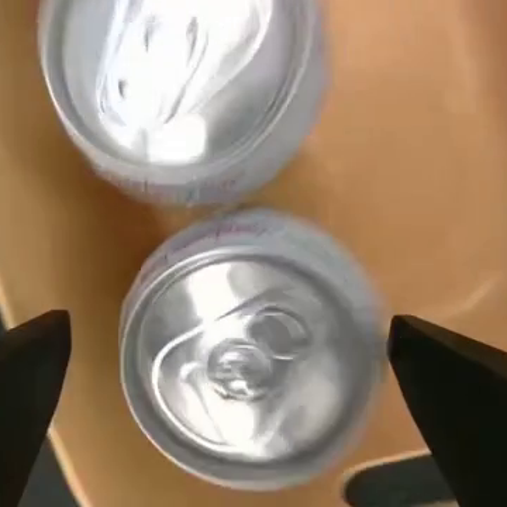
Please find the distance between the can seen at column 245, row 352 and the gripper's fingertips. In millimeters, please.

About 19 mm straight-line.

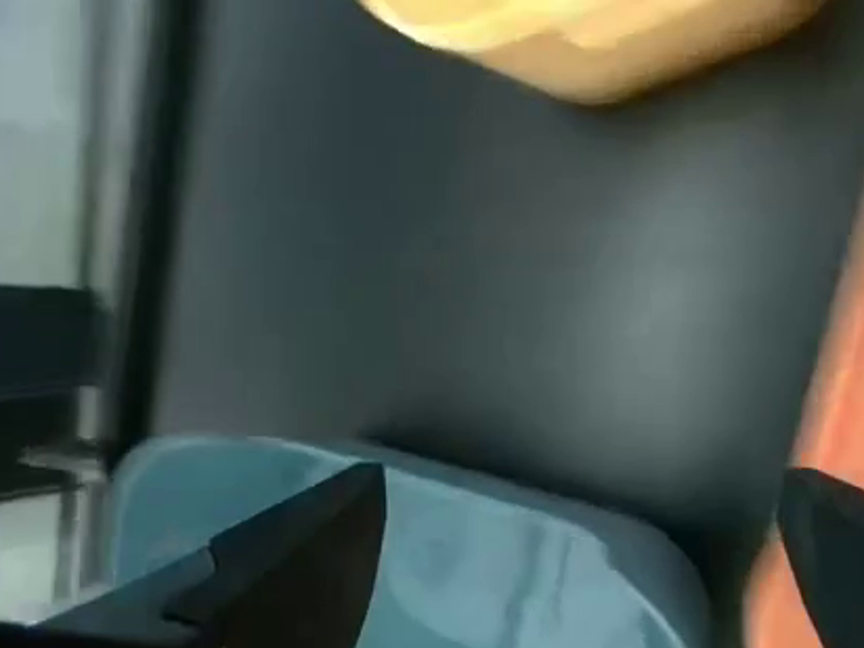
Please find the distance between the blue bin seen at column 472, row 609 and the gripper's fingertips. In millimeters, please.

About 298 mm straight-line.

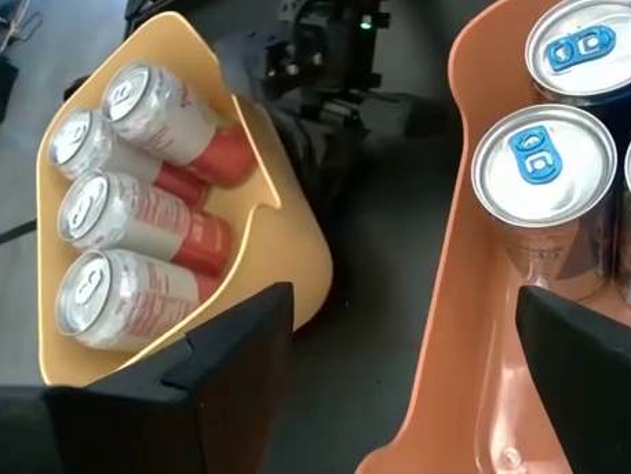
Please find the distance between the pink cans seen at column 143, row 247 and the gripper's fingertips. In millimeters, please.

About 278 mm straight-line.

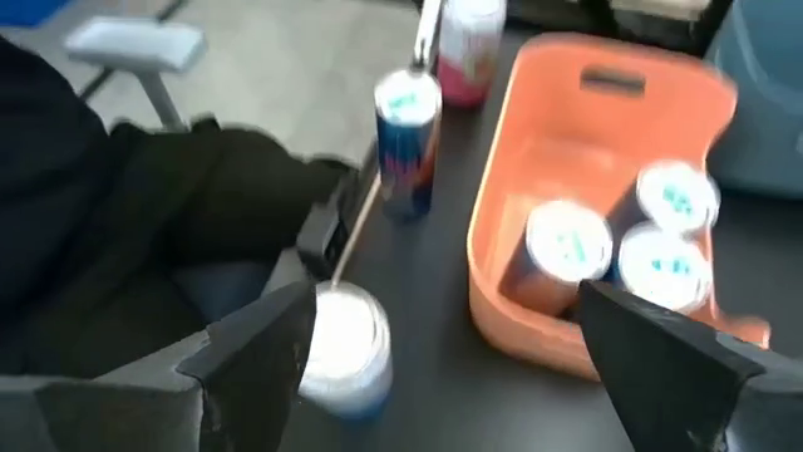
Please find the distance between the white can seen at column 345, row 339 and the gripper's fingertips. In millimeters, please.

About 136 mm straight-line.

